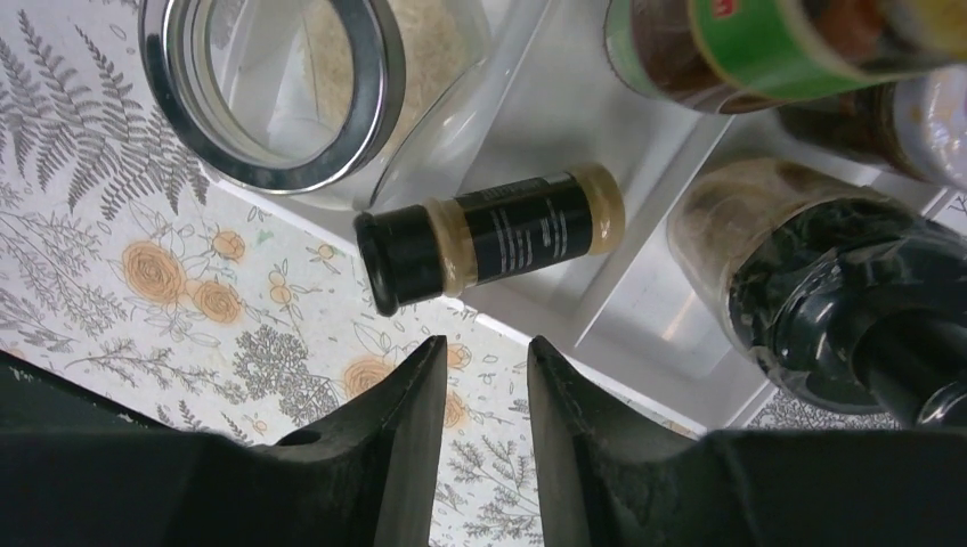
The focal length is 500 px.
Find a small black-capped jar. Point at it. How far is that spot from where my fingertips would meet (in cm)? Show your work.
Where the fingertips would meet: at (485, 340), depth ~ 14.9 cm
Small black-capped jar: at (448, 245), depth ~ 17.9 cm
Forward = object depth - fingertip depth = 17.9 - 14.9 = 3.0 cm
Right of the fingertips ~ -1.3 cm
Down from the fingertips ~ -3.0 cm
Straight-line distance = sqrt(forward**2 + right**2 + down**2) = sqrt(3.0**2 + (-1.3)**2 + (-3.0)**2) = 4.4 cm
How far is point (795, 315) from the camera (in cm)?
12.8
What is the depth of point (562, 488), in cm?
7.5
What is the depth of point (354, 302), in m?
0.28
